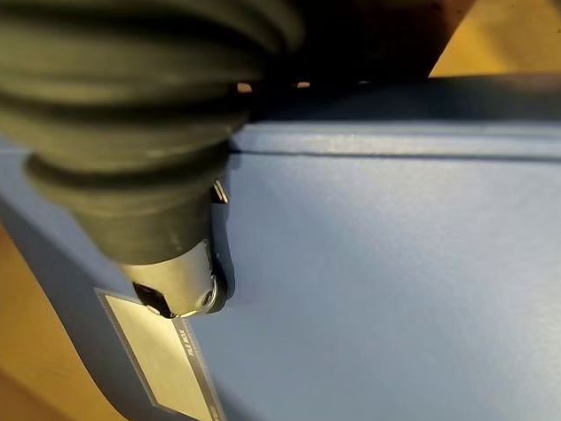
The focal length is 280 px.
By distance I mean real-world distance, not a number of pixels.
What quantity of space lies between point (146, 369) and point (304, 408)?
0.09 metres

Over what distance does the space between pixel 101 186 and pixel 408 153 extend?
7.1cm

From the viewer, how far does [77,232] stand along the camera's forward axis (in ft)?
0.38

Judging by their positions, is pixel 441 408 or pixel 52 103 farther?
pixel 441 408

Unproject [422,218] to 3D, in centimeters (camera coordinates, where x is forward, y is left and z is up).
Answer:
(6.8, -3.4, -0.2)

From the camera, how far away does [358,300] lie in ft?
0.28

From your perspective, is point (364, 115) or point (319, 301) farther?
point (319, 301)

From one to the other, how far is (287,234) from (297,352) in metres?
0.05

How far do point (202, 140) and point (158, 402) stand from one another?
0.589 ft

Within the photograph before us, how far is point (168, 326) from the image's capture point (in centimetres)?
12.4

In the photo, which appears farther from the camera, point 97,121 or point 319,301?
point 319,301

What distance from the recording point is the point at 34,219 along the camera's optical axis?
4.62 inches

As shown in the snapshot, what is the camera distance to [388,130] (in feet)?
0.21

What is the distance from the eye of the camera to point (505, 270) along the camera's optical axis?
0.07m

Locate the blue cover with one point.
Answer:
(397, 265)

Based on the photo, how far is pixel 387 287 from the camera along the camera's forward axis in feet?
0.26

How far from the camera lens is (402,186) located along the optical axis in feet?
0.22

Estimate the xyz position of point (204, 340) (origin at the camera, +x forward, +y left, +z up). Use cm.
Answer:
(12.0, 3.4, -5.7)
